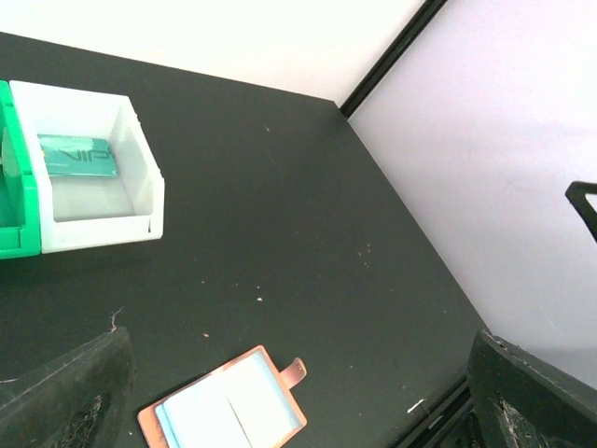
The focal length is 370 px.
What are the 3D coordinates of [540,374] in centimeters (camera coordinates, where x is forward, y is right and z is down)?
(6.8, 4.6, 2.8)

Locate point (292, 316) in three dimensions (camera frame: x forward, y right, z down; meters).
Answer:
(0.502, -0.010, 0.123)

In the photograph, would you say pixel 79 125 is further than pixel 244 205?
No

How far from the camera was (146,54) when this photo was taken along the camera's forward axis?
65.5cm

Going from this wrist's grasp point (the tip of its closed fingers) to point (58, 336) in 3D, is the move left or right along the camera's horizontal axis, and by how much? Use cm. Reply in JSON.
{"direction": "left", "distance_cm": 22.5}

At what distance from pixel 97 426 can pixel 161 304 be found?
0.35 metres

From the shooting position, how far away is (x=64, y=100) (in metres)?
0.41

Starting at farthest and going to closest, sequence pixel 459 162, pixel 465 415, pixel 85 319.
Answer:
pixel 459 162
pixel 465 415
pixel 85 319

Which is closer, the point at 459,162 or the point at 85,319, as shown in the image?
the point at 85,319

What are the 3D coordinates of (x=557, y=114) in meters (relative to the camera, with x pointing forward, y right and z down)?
(0.695, 0.494, -0.216)

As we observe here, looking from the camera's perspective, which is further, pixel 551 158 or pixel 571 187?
pixel 551 158

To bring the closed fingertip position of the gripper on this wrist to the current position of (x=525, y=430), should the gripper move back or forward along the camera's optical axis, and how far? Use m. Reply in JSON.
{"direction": "back", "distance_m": 0.017}

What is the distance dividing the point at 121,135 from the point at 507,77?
2.438 ft

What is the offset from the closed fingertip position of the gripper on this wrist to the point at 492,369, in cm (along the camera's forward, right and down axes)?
(-1.2, 4.4, 0.0)

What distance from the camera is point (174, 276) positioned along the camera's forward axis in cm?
43.9

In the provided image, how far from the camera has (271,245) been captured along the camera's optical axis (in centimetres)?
55.7

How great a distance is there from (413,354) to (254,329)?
0.29 meters

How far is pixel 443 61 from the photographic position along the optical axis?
841 millimetres

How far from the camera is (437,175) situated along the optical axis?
2.881ft

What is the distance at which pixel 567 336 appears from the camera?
0.72m

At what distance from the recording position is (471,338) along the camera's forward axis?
0.71m

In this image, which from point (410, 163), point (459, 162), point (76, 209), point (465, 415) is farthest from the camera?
point (410, 163)

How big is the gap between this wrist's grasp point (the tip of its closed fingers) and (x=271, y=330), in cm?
39.0

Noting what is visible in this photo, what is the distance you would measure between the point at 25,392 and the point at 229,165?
56.5cm

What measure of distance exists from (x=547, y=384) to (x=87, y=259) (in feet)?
1.40

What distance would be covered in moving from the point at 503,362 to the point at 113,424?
0.09 meters

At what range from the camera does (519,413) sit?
0.253ft
